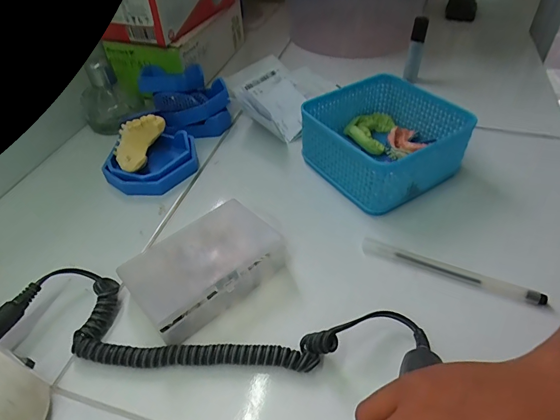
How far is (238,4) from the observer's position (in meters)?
0.597

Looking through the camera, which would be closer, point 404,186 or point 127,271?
point 127,271

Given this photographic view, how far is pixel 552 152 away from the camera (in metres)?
0.448

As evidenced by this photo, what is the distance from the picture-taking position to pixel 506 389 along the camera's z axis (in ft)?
0.585

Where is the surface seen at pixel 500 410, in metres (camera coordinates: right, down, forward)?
(0.098, 0.089, 0.170)

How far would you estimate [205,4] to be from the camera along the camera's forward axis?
51.1 cm

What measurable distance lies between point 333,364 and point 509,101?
2.165ft

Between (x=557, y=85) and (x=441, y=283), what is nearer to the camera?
(x=441, y=283)

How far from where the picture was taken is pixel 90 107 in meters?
0.470

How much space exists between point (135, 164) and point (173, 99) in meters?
0.099

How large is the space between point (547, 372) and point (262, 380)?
0.164 meters

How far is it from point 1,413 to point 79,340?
2.52 inches

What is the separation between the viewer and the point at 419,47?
1.636 ft

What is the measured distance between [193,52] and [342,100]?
21.2 centimetres

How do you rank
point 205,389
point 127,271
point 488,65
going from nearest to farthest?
1. point 205,389
2. point 127,271
3. point 488,65

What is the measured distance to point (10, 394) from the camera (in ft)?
0.736

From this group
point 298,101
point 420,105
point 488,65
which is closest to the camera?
point 420,105

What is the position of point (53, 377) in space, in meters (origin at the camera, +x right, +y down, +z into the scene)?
(-0.162, 0.119, 0.273)

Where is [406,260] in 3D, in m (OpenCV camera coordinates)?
(0.107, 0.042, 0.324)

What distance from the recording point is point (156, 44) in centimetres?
46.4

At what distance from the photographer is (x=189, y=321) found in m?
0.286

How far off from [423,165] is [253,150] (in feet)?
0.628

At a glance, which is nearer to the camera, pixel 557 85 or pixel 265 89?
pixel 265 89
